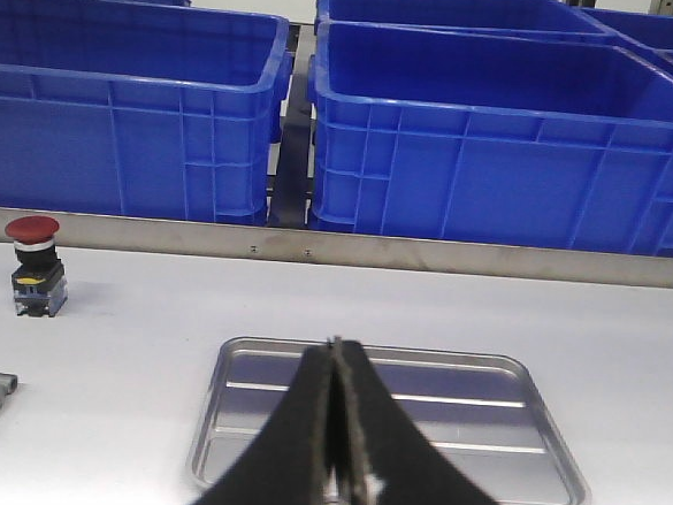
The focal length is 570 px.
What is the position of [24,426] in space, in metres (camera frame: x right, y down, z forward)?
(-0.197, 0.109, 0.360)

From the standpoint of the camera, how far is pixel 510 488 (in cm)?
35.2

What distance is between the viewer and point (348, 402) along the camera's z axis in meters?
0.090

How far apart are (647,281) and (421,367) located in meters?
0.318

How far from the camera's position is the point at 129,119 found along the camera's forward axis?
524mm

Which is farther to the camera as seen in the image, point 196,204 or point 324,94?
point 196,204

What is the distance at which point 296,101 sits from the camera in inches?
36.97

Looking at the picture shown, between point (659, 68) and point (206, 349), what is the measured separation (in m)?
0.667

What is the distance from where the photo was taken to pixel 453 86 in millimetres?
815

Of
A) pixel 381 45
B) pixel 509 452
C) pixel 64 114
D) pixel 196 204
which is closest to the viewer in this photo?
pixel 509 452

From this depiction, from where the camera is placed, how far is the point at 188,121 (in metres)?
0.525

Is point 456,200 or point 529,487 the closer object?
point 529,487

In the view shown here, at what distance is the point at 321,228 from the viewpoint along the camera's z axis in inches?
23.61

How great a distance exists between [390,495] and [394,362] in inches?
15.31

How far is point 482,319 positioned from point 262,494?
1.583 feet

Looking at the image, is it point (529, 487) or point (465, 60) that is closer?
point (529, 487)

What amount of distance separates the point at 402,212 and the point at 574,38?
42.1 centimetres

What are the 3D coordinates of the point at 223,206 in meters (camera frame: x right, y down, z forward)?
(-0.116, -0.047, 0.580)

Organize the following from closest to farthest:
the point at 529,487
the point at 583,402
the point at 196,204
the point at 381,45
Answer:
the point at 529,487 → the point at 583,402 → the point at 196,204 → the point at 381,45

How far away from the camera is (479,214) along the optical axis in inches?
23.05

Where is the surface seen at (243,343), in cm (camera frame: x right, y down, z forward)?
(-7.3, 7.1, 44.7)

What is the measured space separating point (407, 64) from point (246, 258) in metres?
0.393

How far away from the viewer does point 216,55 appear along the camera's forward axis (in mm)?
789
